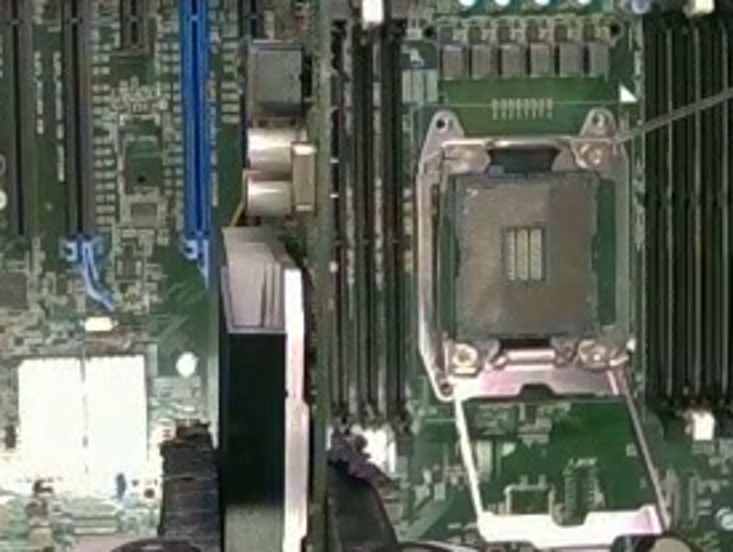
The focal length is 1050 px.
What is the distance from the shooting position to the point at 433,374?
38.7 cm

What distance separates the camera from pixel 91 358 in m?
0.365

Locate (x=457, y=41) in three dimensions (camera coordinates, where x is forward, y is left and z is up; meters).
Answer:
(0.371, -0.031, 0.083)

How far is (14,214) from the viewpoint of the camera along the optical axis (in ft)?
1.143

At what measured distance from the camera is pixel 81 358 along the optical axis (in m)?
0.365

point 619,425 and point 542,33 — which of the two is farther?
point 619,425

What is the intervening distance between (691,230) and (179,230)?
182mm

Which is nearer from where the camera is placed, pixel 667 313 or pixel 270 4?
pixel 270 4

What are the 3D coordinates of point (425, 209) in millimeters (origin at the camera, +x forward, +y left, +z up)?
(378, -20, 24)

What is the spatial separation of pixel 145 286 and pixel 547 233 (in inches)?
5.66

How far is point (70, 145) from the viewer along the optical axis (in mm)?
354

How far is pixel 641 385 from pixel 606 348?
0.065 feet

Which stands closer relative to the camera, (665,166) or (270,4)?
(270,4)

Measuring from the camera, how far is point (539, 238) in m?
0.385

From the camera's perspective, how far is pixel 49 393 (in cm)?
36.4

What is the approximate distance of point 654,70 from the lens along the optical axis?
0.381m

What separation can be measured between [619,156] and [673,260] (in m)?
0.042

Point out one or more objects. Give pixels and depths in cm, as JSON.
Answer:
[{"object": "gpu", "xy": [265, 425], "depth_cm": 13.4}, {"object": "motherboard", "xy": [86, 166], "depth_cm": 35.6}]
